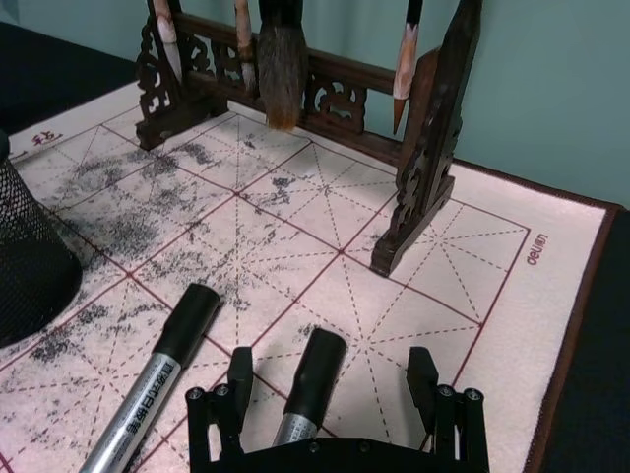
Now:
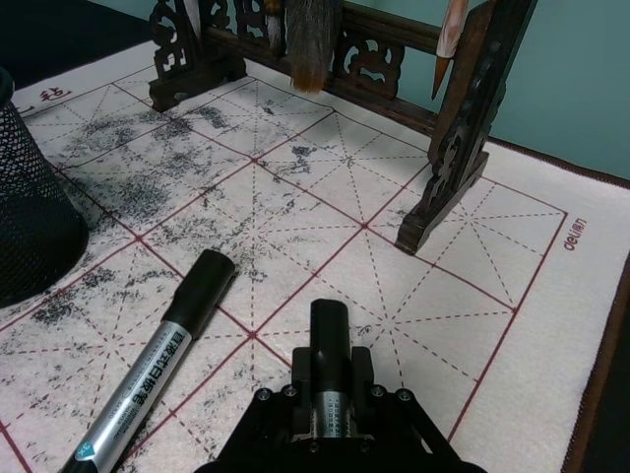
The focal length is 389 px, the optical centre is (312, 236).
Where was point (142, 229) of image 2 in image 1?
[132, 265]
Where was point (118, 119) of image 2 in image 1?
[107, 160]
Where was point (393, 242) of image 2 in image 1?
[368, 266]
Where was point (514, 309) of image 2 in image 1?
[480, 324]
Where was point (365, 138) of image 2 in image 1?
[341, 167]
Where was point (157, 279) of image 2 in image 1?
[148, 312]
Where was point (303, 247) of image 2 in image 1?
[284, 275]
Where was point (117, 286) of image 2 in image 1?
[110, 321]
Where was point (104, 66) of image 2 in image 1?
[93, 108]
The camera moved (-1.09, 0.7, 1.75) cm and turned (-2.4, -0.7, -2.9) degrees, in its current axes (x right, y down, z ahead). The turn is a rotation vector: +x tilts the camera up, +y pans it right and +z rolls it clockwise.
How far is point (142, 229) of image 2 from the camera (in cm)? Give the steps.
Match in image 1: (132, 265)
Lens distortion: small
With the camera's turn undone = (132, 265) rotated by (2.4, 0.7, 2.9) degrees = (137, 240)
Shift in y = 240 - 229 = 11 px
Pixels from centre = 240 - 236 = 4 px
Depth = (focal length * move down - pixels from centre * move ahead) / shift = (389 * 0.7 - 4 * 1.75) / 11 = (272.3 - 7) / 11 = 265.3 / 11 = 24.1 cm
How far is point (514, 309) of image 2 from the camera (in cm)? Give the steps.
Match in image 1: (480, 324)
Lens distortion: small
With the camera's turn undone = (480, 324) rotated by (2.4, 0.7, 2.9) degrees = (480, 316)
Shift in x = 480 - 514 = -34 px
Pixels from centre = 480 - 312 = 168 px
Depth = (focal length * move right - pixels from centre * move ahead) / shift = (389 * (-1.09) - 168 * 1.75) / (-34) = (-424.01 - 294) / (-34) = -718.01 / (-34) = 21.1 cm
